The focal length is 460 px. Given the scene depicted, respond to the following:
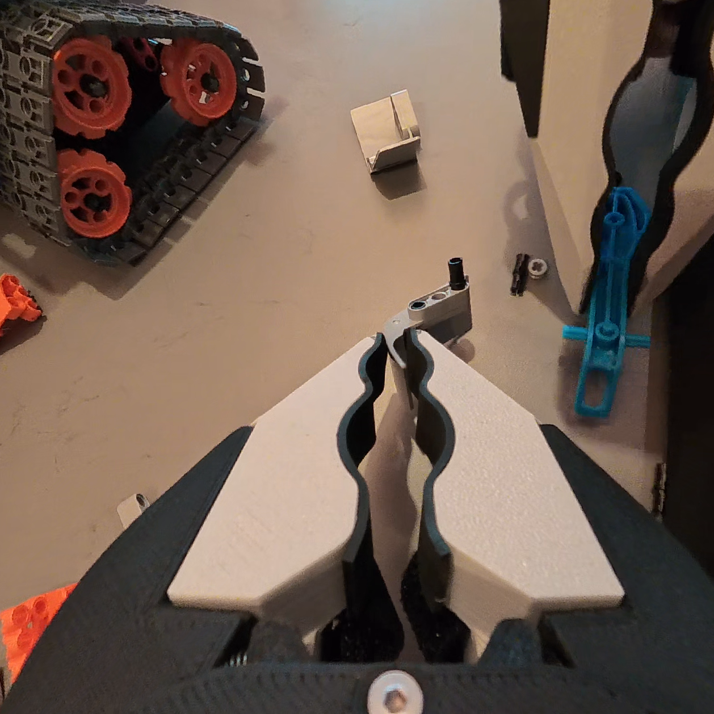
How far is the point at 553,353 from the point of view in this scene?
0.551 ft

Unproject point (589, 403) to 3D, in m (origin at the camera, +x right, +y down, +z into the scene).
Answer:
(0.085, 0.017, 0.155)

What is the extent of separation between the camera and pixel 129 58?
235mm

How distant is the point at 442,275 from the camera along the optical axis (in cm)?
19.3

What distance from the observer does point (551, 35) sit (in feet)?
0.401

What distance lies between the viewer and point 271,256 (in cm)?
21.7

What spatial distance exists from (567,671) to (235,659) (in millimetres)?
41

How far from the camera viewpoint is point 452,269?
0.490 feet

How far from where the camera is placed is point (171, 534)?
0.241 ft

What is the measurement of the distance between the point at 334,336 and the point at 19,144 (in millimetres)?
138

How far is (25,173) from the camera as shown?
0.651 ft

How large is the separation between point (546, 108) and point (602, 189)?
29 millimetres

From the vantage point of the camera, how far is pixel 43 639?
60mm

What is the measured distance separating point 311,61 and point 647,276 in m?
0.218

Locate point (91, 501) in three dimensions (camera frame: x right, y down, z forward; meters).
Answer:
(-0.101, 0.058, 0.186)

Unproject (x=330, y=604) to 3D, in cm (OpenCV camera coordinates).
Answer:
(-0.3, 3.9, 6.9)

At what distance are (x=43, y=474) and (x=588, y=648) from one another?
210mm
